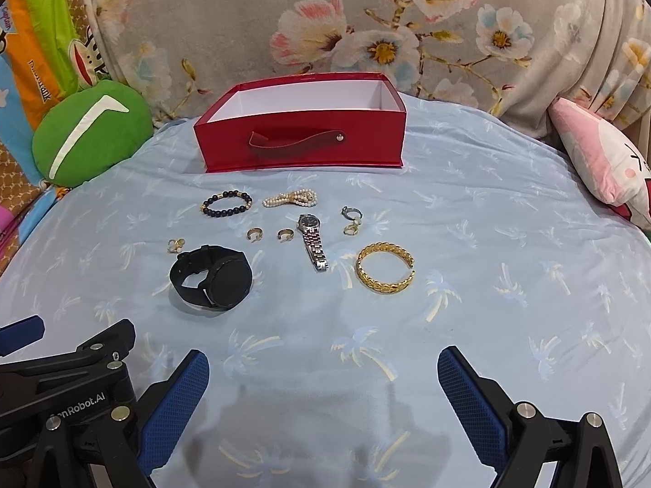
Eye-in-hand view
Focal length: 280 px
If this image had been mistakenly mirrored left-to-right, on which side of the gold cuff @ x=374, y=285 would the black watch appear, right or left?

right

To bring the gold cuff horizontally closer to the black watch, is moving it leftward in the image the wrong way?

no

